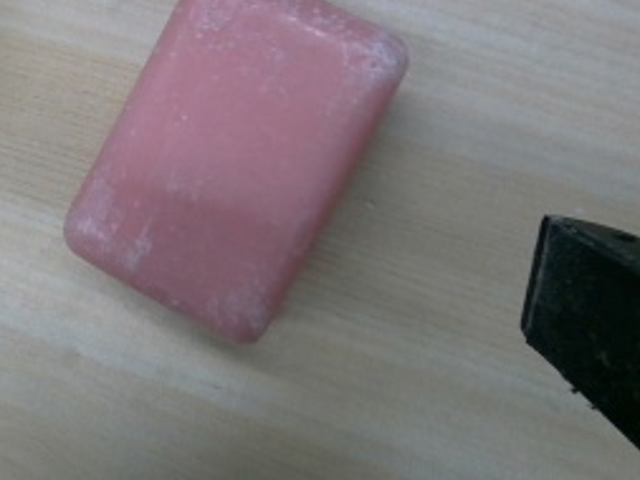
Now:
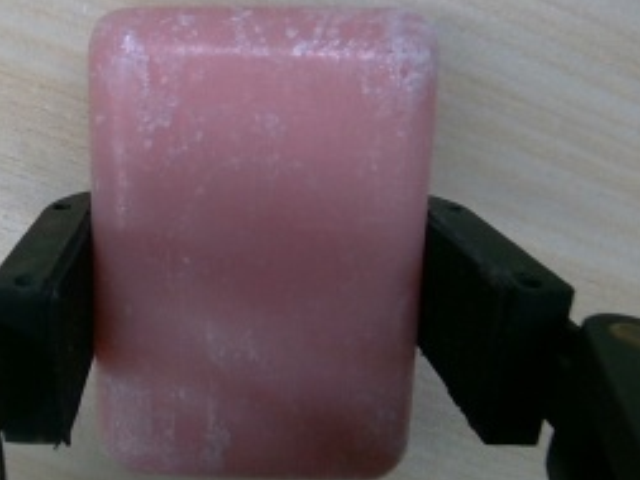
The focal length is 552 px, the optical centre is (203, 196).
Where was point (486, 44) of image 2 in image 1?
[410, 7]
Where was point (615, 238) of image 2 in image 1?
[536, 147]
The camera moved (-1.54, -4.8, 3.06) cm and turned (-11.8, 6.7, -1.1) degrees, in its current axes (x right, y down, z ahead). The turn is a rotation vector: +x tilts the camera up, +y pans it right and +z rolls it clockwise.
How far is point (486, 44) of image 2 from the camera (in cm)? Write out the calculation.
Same point in image 1: (410, 7)
Lens distortion: small
With the camera's turn undone = (410, 7) rotated by (11.8, -6.7, 1.1) degrees = (360, -117)
Parallax in y = -117 - 44 = -161 px
Pixels from centre = -117 - 196 = -313 px
Depth = (focal length * move down - pixels from centre * move ahead) / parallax = (552 * (-4.8) - (-313) * 3.06) / (-161) = (-2649.6 - (-957.78)) / (-161) = -1691.82 / (-161) = 10.5 cm
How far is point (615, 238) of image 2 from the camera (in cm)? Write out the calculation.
Same point in image 1: (536, 147)
Lens distortion: small
With the camera's turn undone = (536, 147) rotated by (11.8, -6.7, 1.1) degrees = (466, 41)
Parallax in y = 41 - 238 = -197 px
Pixels from centre = 41 - 196 = -155 px
Depth = (focal length * move down - pixels from centre * move ahead) / parallax = (552 * (-4.8) - (-155) * 3.06) / (-197) = (-2649.6 - (-474.3)) / (-197) = -2175.3 / (-197) = 11.0 cm
